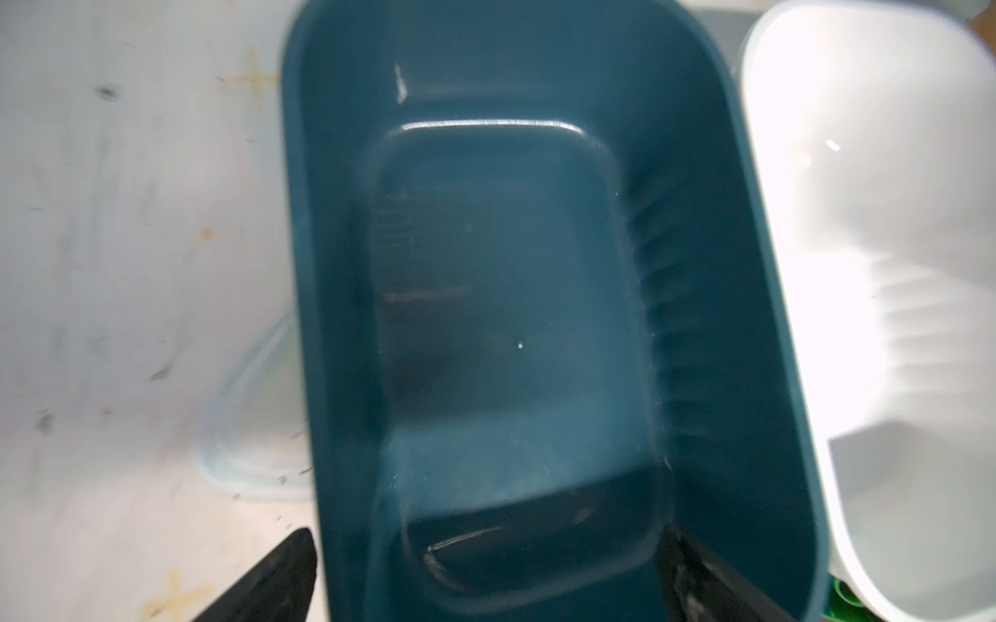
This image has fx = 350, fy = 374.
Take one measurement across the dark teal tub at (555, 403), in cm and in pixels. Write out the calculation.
Physical span ~ 16.2 cm
Edges: (302, 331), (777, 289)
Span in pixels = sqrt((777 - 302)**2 + (331 - 289)**2) = 477 px
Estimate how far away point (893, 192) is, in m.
0.207
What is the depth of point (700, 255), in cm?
15.2
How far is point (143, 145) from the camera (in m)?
0.156
